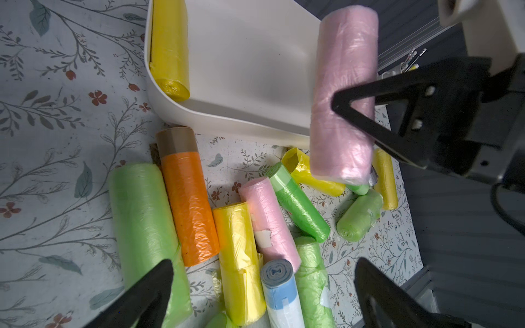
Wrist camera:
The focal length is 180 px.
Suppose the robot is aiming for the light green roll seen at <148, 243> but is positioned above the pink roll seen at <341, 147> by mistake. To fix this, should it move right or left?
Left
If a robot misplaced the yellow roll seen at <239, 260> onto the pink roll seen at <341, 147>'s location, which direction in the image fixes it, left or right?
Left
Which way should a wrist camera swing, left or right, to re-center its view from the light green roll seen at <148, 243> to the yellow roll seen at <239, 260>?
Right
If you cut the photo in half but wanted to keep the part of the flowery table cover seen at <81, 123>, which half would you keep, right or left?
Left
